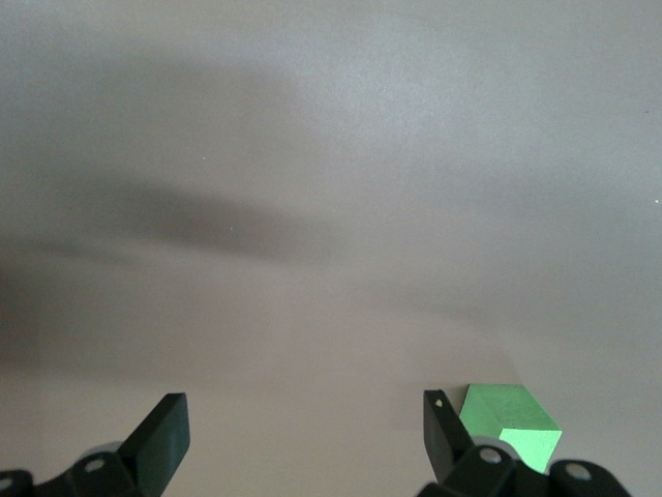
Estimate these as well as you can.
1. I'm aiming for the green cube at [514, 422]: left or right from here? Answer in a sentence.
In the photo, the green cube at [514, 422] is found to the right of the gripper.
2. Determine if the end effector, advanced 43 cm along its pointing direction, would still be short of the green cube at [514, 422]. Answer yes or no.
no
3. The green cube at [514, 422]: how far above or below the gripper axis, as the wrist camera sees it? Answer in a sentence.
The vertical component of the green cube at [514, 422]'s offset from the gripper axis, in the wrist image, is 11.4 cm down.
